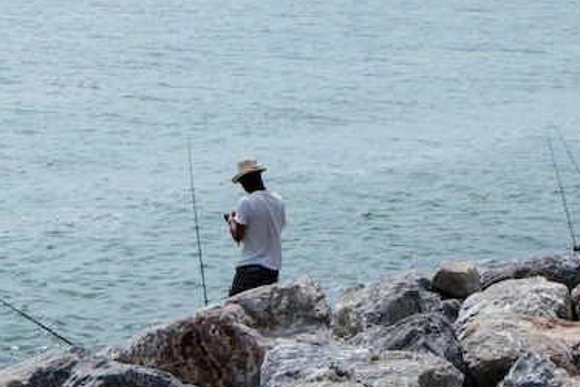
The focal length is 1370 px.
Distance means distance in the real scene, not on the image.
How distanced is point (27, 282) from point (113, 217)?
3360mm

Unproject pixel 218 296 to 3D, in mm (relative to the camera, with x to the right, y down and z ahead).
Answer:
(-849, 1228, 16304)

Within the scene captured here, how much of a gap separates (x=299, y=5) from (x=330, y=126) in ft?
126

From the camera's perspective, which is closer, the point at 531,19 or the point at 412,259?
the point at 412,259

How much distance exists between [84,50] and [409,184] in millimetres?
26220

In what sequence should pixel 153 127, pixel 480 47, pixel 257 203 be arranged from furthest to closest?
pixel 480 47 > pixel 153 127 > pixel 257 203

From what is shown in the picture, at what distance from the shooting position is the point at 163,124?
29362 millimetres

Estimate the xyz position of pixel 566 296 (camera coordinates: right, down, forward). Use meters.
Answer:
(1.77, 0.66, 8.76)

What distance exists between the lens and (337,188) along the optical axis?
864 inches

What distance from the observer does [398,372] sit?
6589 millimetres

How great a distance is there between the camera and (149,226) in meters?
19.6

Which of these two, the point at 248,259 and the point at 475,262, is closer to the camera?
the point at 248,259

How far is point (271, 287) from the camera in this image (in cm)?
903

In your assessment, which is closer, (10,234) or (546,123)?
(10,234)

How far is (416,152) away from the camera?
25367mm

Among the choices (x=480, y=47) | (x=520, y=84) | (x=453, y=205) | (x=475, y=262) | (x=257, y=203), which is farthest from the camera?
(x=480, y=47)

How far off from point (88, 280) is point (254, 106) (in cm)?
1521

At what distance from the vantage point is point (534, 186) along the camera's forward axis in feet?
73.9

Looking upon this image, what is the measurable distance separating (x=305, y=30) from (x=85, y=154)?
27980mm

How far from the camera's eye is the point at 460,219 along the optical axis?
2023 cm

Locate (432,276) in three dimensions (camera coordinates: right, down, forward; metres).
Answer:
(1.08, 0.63, 10.41)

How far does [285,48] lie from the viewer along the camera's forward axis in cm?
4554

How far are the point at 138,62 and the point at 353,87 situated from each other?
10300 millimetres
